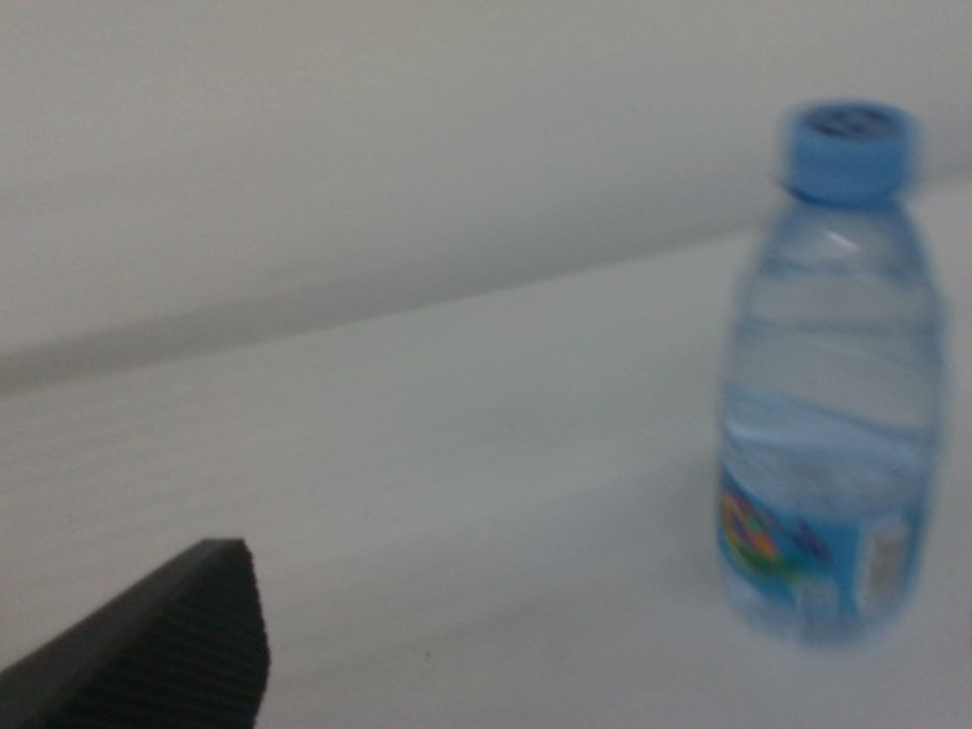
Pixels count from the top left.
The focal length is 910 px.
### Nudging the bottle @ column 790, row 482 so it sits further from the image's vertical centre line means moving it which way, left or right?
right

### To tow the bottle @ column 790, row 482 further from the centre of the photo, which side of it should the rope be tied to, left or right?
right

